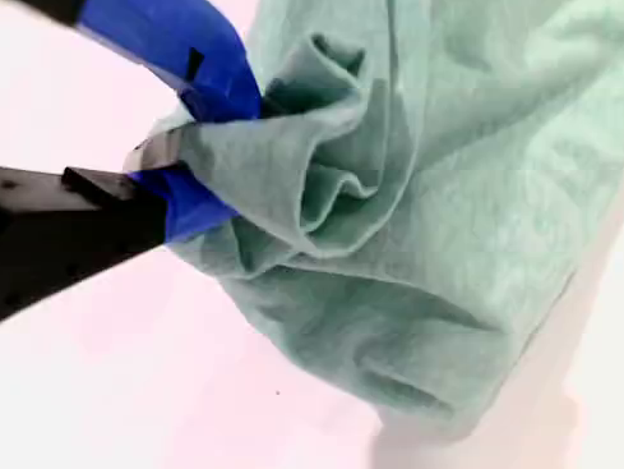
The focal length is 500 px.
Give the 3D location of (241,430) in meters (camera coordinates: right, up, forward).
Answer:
(-0.025, -0.070, 0.181)

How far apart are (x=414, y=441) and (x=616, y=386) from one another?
0.054 metres

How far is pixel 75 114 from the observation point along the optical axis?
312 millimetres

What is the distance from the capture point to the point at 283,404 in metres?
0.173

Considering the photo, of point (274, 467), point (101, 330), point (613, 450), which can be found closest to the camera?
point (613, 450)

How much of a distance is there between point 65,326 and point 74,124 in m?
0.131

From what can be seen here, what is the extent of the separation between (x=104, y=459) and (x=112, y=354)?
4.6 centimetres

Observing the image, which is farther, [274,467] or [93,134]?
[93,134]

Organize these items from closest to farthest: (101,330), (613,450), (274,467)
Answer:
(613,450), (274,467), (101,330)

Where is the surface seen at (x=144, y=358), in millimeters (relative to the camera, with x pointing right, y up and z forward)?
(-74, -55, 219)

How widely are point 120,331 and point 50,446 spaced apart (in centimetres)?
7.8

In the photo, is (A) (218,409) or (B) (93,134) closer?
(A) (218,409)

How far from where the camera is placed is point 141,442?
21.1cm

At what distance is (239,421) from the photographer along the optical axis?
0.598 ft

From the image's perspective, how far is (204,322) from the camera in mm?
203

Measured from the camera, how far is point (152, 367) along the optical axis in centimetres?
21.5

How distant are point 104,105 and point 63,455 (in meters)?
0.193

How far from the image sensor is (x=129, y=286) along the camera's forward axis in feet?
0.780

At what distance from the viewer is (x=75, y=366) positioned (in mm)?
249

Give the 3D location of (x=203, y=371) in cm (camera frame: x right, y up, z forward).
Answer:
(-4.3, -5.4, 19.7)

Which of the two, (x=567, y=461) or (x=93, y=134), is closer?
(x=567, y=461)

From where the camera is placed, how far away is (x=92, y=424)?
0.233m
